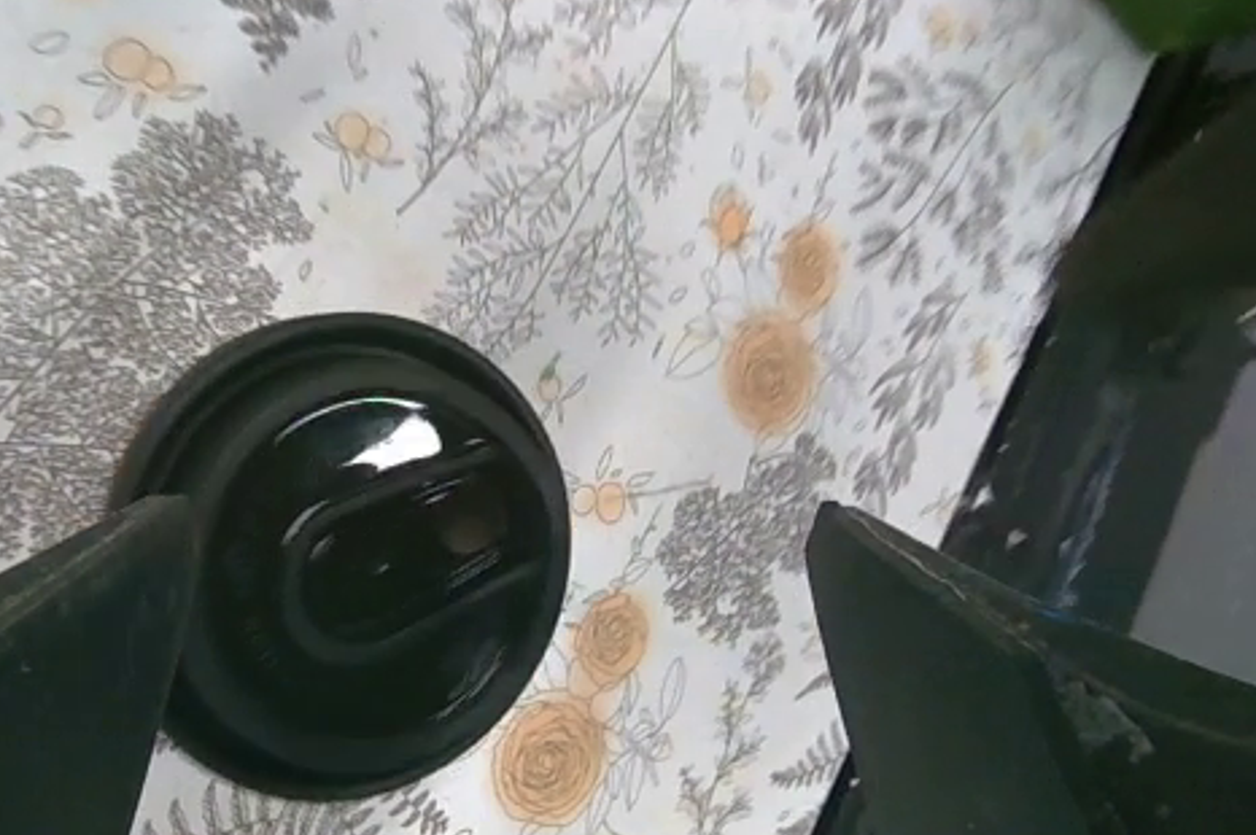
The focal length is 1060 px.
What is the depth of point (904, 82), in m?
0.397
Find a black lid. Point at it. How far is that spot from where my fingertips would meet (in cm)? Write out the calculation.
Where the fingertips would meet: at (502, 528), depth ≈ 14.9 cm
Black lid: at (367, 472), depth ≈ 17.1 cm
Ahead = object depth - fingertip depth = 17.1 - 14.9 = 2.2 cm
Right of the fingertips ≈ -2.2 cm
Down from the fingertips ≈ -0.6 cm
Straight-line distance = √(ahead² + right² + down²) = √(2.2² + (-2.2)² + (-0.6)²) = 3.2 cm
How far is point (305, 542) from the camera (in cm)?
16.7
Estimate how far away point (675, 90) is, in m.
0.344
